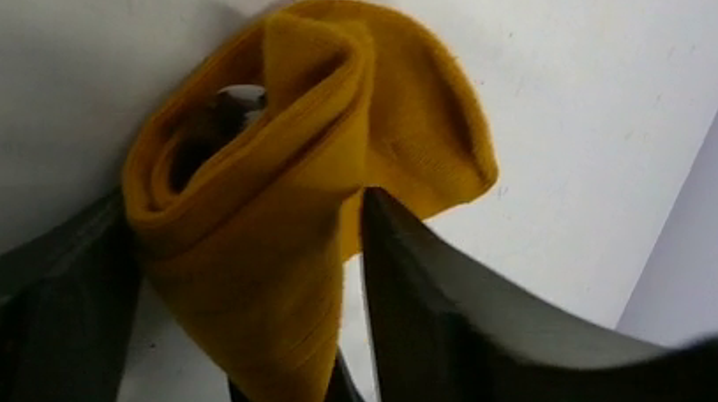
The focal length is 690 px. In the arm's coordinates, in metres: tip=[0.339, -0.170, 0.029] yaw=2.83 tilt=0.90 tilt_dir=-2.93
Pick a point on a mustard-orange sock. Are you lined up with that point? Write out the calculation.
Mustard-orange sock: at (297, 148)
Going straight down, the gripper lands at: (248, 199)
Offset right in the image ~ -0.002 m
Offset up in the image ~ 0.020 m
Image right, in the arm's axes = (cos(yaw), sin(yaw)) = (cos(2.83), sin(2.83)) = (-0.952, 0.307)
Image up, in the arm's axes = (-sin(yaw), cos(yaw)) = (-0.307, -0.952)
Move = offset right * image right + offset up * image up = -0.002 * (-0.952, 0.307) + 0.020 * (-0.307, -0.952) = (-0.004, -0.020) m
Target = tip + move = (0.339, -0.170) + (-0.004, -0.020) = (0.335, -0.190) m
Length of the move = sqrt((-0.004)**2 + (-0.020)**2) = 0.02040 m
Lined up (within 0.02 m)? 0.02040 >= 0.02, so no
